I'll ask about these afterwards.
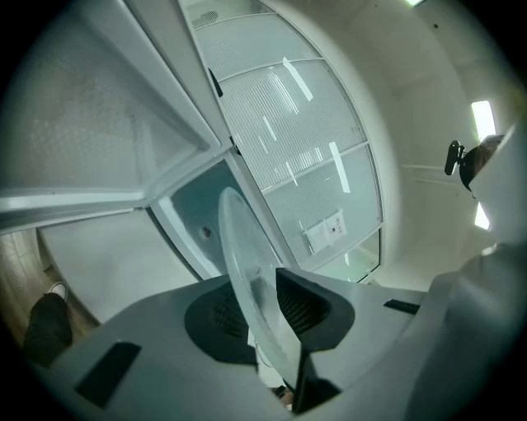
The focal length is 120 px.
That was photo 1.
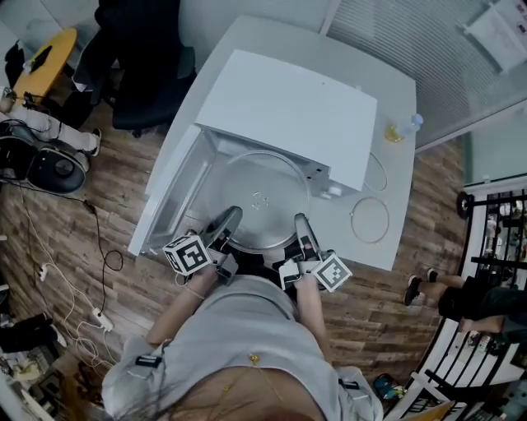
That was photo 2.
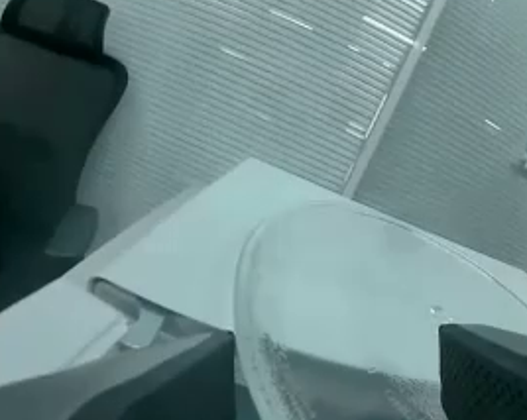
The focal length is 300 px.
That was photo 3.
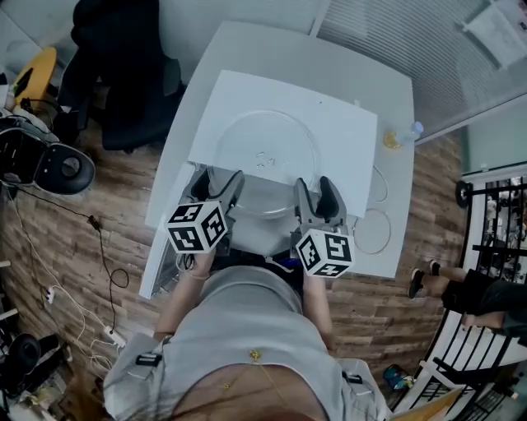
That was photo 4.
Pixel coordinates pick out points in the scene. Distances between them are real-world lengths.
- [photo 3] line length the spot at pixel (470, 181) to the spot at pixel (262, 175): 31.9 inches
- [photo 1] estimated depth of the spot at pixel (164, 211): 9.2 inches
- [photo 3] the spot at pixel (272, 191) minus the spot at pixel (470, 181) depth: -20.1 inches
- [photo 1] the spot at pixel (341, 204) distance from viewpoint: 45.3 inches
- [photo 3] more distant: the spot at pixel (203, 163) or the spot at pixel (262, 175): the spot at pixel (203, 163)
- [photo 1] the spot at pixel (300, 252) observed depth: 48.0 inches
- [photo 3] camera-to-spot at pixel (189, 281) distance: 5.0 inches
